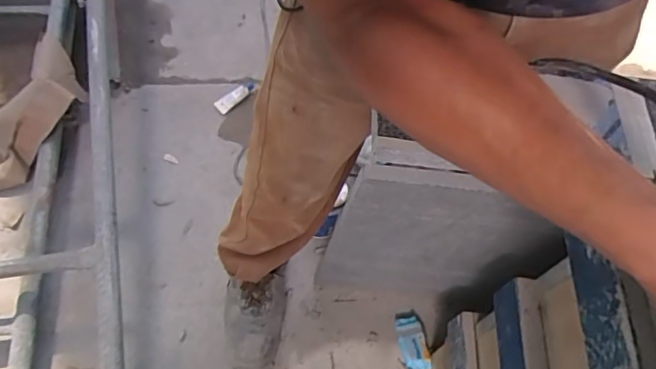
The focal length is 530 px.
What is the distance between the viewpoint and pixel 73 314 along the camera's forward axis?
1.027 metres

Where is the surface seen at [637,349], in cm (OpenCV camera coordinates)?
(25.8, 13.8, 46.0)

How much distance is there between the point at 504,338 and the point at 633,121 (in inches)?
13.87

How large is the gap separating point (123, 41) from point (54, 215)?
19.62 inches

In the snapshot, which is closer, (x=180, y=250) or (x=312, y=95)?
(x=312, y=95)

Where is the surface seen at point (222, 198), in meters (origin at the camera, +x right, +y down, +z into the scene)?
(-0.238, 0.032, 1.174)

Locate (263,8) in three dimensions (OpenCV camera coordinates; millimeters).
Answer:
(-176, -479, 1432)

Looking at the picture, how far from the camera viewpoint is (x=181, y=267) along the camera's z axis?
109.3cm

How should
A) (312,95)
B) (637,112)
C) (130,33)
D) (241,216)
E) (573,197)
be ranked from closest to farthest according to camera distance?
(573,197) → (637,112) → (312,95) → (241,216) → (130,33)

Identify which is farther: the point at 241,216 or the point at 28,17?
the point at 28,17

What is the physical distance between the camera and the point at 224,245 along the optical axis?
92.1cm

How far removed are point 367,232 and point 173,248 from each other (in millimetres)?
560

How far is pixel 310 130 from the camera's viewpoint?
0.626m

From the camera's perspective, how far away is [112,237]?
95.8cm

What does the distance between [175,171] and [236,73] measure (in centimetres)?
31.8

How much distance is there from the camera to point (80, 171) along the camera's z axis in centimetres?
115.7

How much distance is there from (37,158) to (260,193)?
0.618m

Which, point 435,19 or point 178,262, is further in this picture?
point 178,262

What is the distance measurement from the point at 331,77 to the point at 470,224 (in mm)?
264

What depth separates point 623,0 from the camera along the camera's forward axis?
1.779 ft

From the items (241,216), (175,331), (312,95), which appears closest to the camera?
(312,95)

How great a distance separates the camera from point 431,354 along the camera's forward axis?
3.443ft

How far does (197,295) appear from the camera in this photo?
41.71 inches
